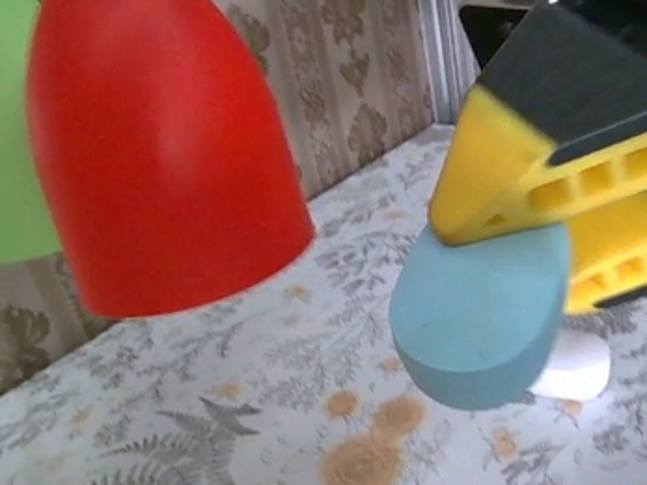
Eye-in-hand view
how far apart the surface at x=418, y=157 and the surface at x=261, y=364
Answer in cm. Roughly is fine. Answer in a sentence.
The 3D distance between the surface at x=418, y=157 and the surface at x=261, y=364 comes to 36 cm.
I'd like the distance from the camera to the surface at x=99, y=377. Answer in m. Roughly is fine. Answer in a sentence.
The z-distance from the camera to the surface at x=99, y=377 is 0.52 m.
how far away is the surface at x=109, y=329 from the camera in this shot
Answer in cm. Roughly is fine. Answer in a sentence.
In this image, the depth of the surface at x=109, y=329 is roughly 58 cm.
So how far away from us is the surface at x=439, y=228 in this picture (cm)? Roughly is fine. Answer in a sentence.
The distance between the lens and the surface at x=439, y=228 is 19 cm.
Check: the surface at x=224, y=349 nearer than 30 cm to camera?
no
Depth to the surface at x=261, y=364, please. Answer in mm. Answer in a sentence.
Looking through the camera, the surface at x=261, y=364 is about 496 mm away.
